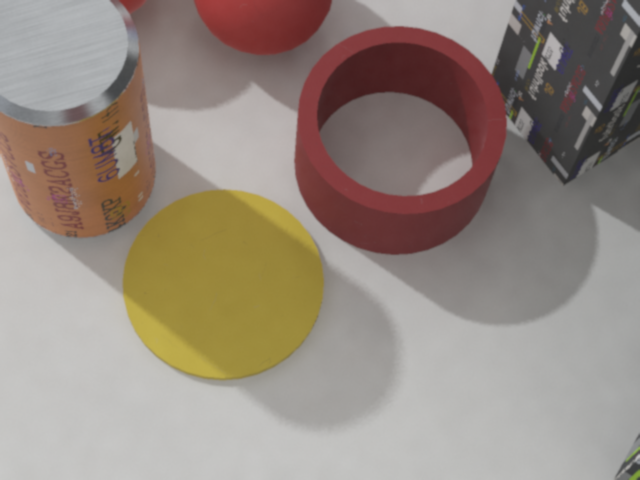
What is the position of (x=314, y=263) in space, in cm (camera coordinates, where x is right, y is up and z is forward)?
(-0.2, -1.1, 65.5)

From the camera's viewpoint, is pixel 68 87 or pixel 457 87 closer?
pixel 68 87

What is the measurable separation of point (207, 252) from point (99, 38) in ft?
0.432

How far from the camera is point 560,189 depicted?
67.9 centimetres

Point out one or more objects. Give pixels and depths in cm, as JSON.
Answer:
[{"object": "can", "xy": [74, 114], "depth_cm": 54.8}]

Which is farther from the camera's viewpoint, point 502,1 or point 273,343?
point 502,1

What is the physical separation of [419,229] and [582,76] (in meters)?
0.097

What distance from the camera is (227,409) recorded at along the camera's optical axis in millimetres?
631

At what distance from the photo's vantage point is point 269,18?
65.2 centimetres

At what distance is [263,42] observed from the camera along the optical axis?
66.3 centimetres

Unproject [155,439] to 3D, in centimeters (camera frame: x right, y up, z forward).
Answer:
(-7.1, -8.7, 62.5)

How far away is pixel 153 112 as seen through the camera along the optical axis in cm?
68.4

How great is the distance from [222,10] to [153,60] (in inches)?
2.24

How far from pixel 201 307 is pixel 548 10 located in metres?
0.200

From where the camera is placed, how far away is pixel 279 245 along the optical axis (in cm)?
65.7

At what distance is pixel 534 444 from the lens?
24.88 inches

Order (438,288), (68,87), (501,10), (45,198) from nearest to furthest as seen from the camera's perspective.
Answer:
(68,87) → (45,198) → (438,288) → (501,10)

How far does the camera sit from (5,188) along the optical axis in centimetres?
66.6
